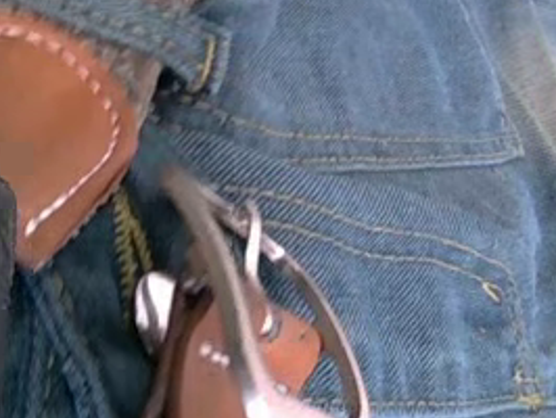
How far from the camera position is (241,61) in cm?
17.0

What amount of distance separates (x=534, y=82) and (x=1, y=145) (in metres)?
0.303

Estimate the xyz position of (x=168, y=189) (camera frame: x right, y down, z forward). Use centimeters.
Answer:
(-1.7, -0.3, 12.4)

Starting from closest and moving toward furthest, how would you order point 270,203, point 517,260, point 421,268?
1. point 270,203
2. point 421,268
3. point 517,260

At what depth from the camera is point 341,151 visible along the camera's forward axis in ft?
0.646

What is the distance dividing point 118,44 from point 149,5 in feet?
0.034

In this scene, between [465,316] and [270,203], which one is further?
[465,316]

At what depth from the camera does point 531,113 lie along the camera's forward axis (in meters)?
0.342

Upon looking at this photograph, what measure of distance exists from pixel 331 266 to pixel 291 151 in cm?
2.6

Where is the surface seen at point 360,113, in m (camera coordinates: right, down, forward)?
(0.021, -0.025, 0.212)

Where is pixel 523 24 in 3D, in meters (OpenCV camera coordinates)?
(0.112, -0.085, 0.376)

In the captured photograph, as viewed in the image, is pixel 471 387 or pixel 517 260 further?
pixel 517 260

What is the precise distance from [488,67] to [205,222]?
224 mm

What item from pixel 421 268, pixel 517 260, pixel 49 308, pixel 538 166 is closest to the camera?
pixel 49 308

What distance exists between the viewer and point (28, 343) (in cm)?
10.4

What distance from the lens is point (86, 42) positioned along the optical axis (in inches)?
4.47

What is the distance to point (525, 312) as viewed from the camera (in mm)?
256

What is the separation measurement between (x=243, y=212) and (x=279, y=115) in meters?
0.055

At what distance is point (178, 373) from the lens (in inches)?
4.01

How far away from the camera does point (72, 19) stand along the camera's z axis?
4.49 inches

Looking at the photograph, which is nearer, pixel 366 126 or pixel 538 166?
pixel 366 126

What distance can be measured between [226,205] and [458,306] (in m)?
0.112

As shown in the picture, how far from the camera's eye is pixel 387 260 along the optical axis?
0.195 meters
